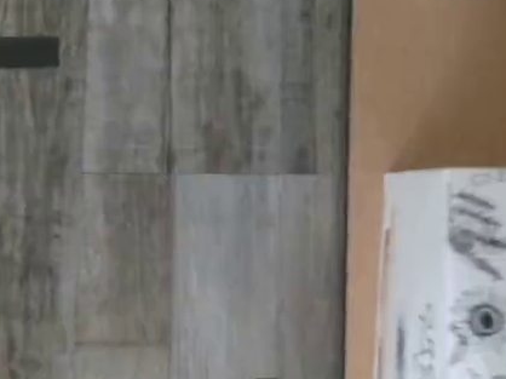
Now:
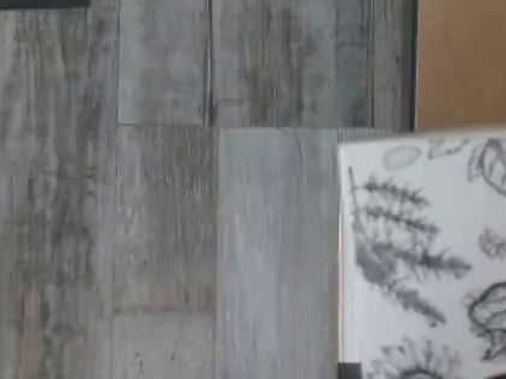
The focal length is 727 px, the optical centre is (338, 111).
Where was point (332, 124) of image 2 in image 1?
[278, 171]
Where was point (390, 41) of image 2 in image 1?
[329, 98]
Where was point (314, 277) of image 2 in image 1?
[261, 310]
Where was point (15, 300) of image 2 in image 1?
out of view
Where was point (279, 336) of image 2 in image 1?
[228, 364]
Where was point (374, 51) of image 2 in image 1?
[316, 106]
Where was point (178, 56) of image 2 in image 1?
[139, 110]
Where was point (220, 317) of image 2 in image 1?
[175, 349]
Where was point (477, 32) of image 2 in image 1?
[401, 93]
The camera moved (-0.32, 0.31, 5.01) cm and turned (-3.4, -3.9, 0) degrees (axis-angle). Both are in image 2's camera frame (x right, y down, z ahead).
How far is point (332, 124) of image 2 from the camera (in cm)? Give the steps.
Same point in image 1: (278, 171)
Lens distortion: small
With the camera's turn undone = (278, 171) rotated by (3.4, 3.9, 0) degrees = (328, 128)
Disparity in x = 328 − 332 = -4 px, too small to triangulate
Depth ≈ 38.2 cm
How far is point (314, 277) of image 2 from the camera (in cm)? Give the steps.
Same point in image 1: (261, 310)
Lens distortion: small
With the camera's turn undone = (261, 310) rotated by (3.4, 3.9, 0) degrees = (312, 263)
Disparity in y = 263 − 277 = -14 px
Pixels from centre = 263 − 111 = 152 px
Depth = (focal length × move down − pixels from centre × move ahead) ÷ disparity = (727 × 0.31 − 152 × 5.01) ÷ (-14) = (225.37 − 761.52) ÷ (-14) = -536.15 ÷ (-14) = 38.3 cm
